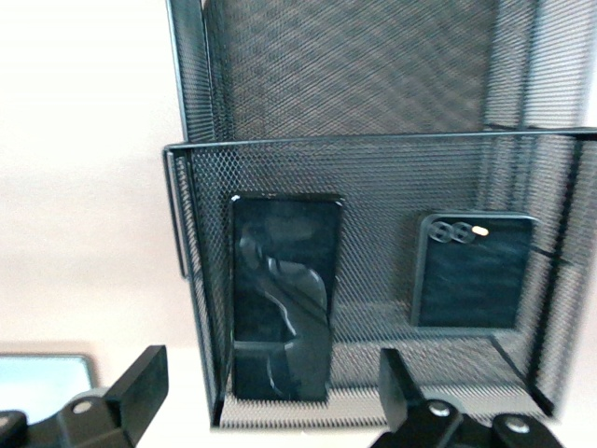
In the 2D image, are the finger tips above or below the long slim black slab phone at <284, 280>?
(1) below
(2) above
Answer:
(1) below
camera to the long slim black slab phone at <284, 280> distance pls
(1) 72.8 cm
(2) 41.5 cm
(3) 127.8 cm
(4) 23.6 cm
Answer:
(4) 23.6 cm
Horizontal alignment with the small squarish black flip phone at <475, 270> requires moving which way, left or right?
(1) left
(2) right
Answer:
(2) right
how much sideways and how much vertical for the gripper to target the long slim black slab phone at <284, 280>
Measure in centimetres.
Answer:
Right by 0.1 cm, up by 1.5 cm.
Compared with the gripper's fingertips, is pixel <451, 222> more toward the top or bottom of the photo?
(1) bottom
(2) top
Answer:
(2) top
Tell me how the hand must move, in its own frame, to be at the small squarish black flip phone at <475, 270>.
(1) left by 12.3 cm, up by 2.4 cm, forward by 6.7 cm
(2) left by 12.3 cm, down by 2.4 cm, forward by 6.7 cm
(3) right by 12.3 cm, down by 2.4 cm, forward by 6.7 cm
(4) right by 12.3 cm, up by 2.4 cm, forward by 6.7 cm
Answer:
(4) right by 12.3 cm, up by 2.4 cm, forward by 6.7 cm
